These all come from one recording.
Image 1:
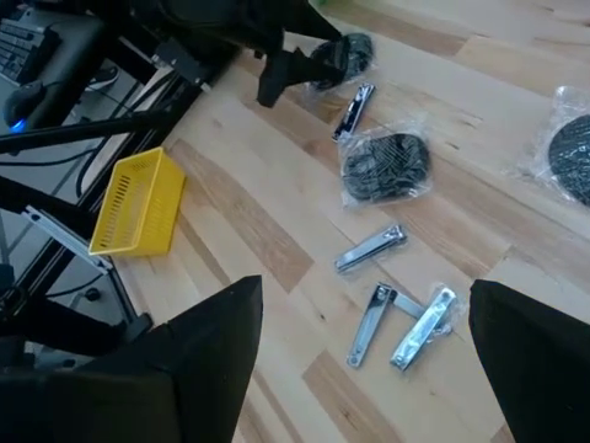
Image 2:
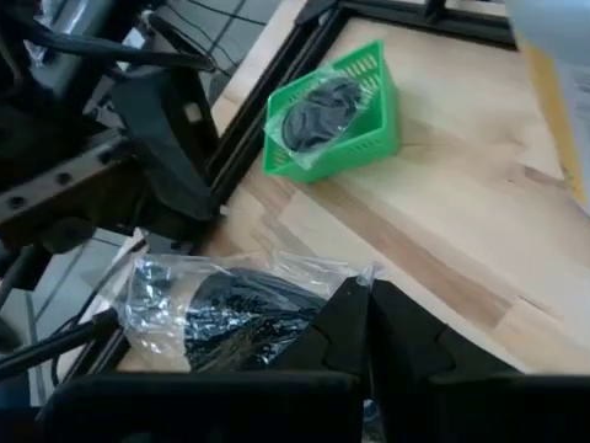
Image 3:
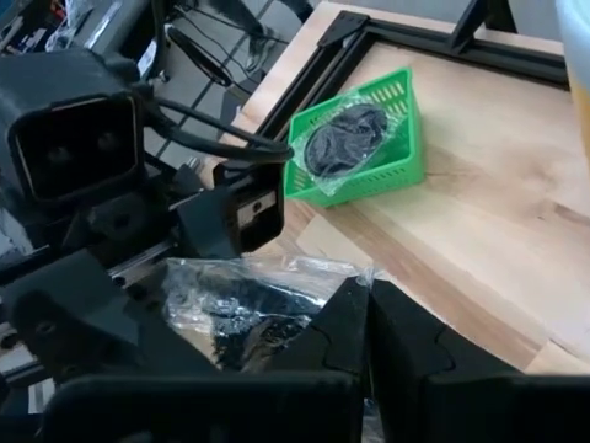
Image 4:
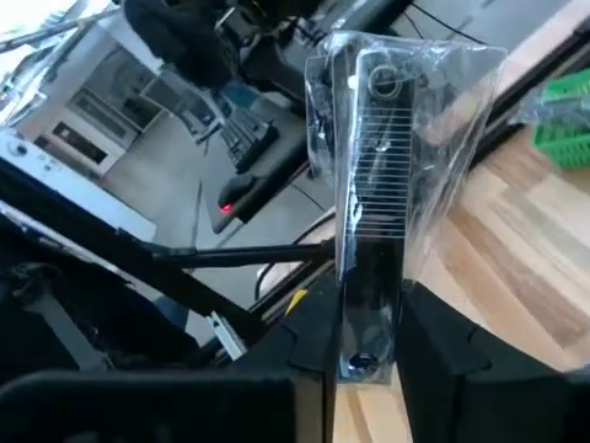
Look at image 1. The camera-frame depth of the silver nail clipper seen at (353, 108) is 46 cm.
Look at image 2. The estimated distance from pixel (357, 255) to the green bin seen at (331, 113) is 14 cm.
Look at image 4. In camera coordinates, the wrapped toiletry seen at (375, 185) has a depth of 9 cm.
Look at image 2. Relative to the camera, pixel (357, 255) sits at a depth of 39 cm.
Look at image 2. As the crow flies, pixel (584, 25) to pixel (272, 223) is 39 cm.
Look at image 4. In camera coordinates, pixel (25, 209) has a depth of 51 cm.
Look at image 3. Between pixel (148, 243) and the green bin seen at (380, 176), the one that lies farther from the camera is the green bin seen at (380, 176).
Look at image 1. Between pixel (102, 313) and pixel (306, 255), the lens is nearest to pixel (306, 255).
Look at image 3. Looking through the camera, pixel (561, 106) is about 33 cm away.
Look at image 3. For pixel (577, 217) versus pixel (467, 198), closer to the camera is pixel (577, 217).
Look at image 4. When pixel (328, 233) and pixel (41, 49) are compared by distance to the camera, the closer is pixel (328, 233).
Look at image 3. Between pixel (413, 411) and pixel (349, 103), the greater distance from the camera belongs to pixel (349, 103).
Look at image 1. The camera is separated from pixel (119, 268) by 63 cm.
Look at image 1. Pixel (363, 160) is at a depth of 44 cm.
